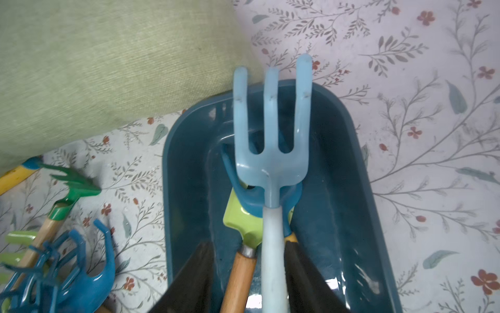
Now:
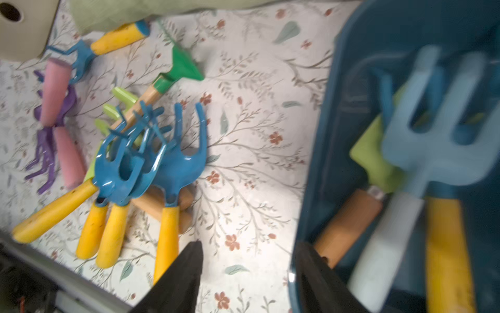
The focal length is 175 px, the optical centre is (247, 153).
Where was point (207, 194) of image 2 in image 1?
[127, 303]
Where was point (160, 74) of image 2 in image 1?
[55, 203]
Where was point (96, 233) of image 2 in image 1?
out of view
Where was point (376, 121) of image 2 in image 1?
[232, 191]
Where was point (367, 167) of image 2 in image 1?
[238, 226]
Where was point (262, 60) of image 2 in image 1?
[145, 161]
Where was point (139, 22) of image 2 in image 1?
[26, 162]
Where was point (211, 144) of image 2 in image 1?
[119, 251]
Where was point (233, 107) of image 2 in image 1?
[131, 208]
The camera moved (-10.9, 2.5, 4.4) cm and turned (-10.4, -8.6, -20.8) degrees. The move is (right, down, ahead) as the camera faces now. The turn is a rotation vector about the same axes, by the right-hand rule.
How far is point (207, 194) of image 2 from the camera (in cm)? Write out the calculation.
Match in image 1: (127, 303)
Lens distortion: small, but non-square pixels can throw off triangulation
Estimated depth ≈ 22.0 cm
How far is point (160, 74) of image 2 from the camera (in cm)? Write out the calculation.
Match in image 1: (55, 203)
Lens distortion: small, but non-square pixels can throw off triangulation
Estimated depth ≈ 23.6 cm
